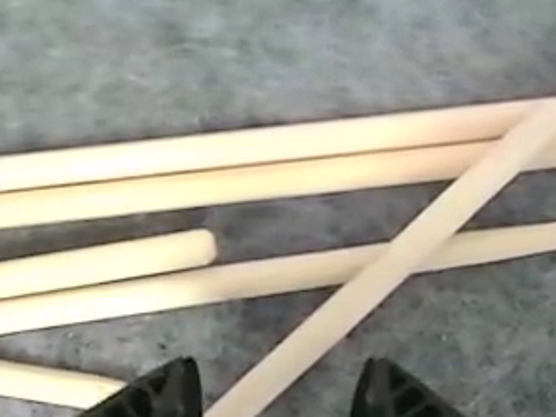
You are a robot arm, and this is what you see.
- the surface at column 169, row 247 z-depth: 13 cm
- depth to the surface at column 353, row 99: 14 cm
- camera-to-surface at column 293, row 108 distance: 14 cm
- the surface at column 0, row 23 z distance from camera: 14 cm
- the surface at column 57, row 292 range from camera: 14 cm
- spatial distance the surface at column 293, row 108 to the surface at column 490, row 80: 3 cm
